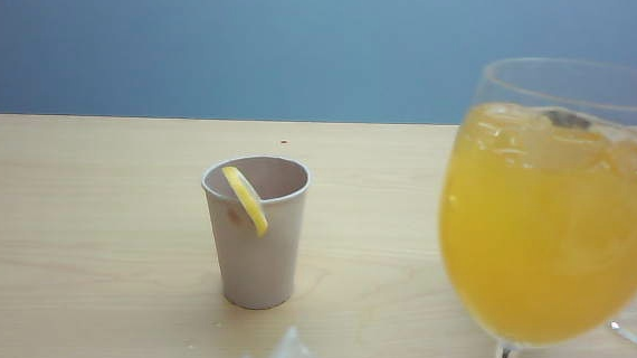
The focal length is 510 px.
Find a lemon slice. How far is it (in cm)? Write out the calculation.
Pixel: (247, 197)
Edge pixels: (230, 167), (266, 231)
Size in the image = √((266 - 230)² + (231 - 167)²) = 73 px
Physical size ≈ 4.4 cm
Depth = focal length · physical size / size in the image = 510 · 4.4 / 73 = 30.7 cm
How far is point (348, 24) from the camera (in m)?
0.684
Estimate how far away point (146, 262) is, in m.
0.413
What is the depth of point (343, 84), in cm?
72.1
